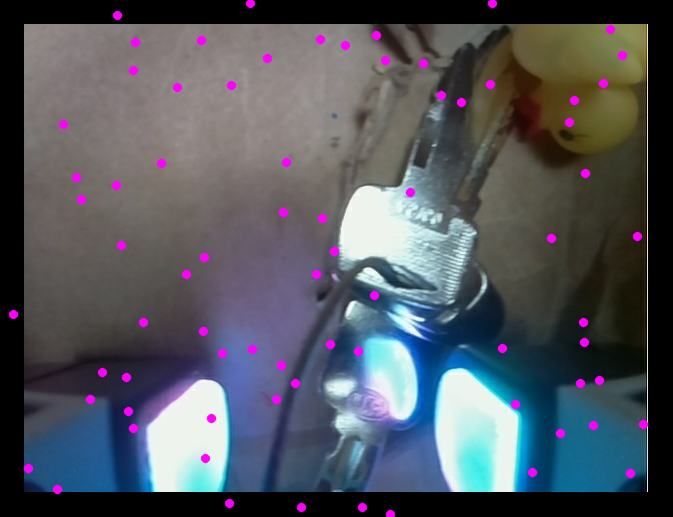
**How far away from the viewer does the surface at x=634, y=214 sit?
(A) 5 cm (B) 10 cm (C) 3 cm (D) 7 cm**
(D) 7 cm

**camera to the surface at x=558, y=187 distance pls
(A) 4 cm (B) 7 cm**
(B) 7 cm

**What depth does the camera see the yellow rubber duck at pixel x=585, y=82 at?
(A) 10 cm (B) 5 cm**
(B) 5 cm

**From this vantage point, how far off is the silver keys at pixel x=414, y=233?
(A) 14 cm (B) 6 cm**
(B) 6 cm

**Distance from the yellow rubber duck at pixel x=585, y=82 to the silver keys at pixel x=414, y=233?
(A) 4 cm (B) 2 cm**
(A) 4 cm

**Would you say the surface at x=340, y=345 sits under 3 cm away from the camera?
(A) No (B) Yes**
(A) No

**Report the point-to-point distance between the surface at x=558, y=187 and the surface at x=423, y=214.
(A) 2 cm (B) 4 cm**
(B) 4 cm

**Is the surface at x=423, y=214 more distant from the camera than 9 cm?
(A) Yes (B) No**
(B) No

